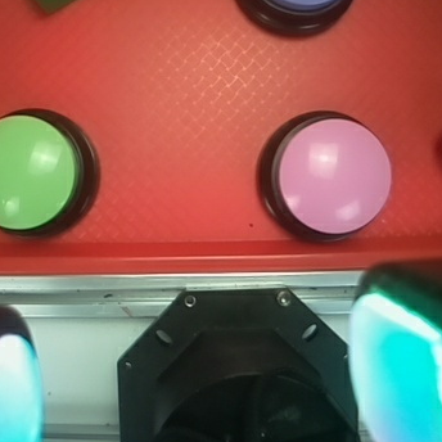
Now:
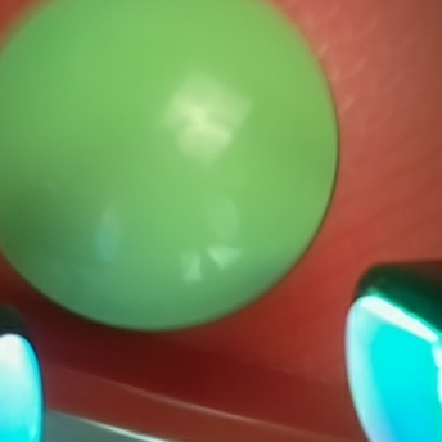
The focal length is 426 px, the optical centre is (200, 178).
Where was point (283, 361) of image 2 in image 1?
[113, 238]
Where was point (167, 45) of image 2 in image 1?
[12, 141]
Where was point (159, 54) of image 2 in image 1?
[11, 145]
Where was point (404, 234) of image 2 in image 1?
[146, 172]
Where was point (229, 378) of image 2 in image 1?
[89, 248]
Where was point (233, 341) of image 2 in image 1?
[90, 235]
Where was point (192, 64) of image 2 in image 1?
[21, 144]
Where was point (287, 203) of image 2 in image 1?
[62, 175]
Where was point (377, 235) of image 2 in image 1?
[134, 176]
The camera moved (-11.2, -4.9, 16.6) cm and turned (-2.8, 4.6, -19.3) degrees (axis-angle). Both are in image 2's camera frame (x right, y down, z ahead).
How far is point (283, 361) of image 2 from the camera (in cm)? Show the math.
Same point in image 1: (113, 238)
Lens distortion: small
Corrected for the turn = (113, 238) rotated by (2.8, -4.6, 19.3) degrees = (66, 180)
Parallax in x = 66 - 283 = -217 px
Pixels from centre = 66 - 200 = -134 px
Depth = (focal length · move right - pixels from centre · move ahead) / parallax = (426 · (-11.2) - (-134) · 16.6) / (-217) = (-4771.2 - (-2224.4)) / (-217) = -2546.8 / (-217) = 11.7 cm
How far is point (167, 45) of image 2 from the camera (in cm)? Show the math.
Same point in image 1: (12, 141)
Lens distortion: small
Corrected for the turn = (12, 141) rotated by (2.8, -4.6, 19.3) degrees = (-4, 49)
Parallax in x = -4 - 167 = -171 px
Pixels from centre = -4 - 200 = -204 px
Depth = (focal length · move right - pixels from centre · move ahead) / parallax = (426 · (-11.2) - (-204) · 16.6) / (-171) = (-4771.2 - (-3386.4)) / (-171) = -1384.8 / (-171) = 8.1 cm
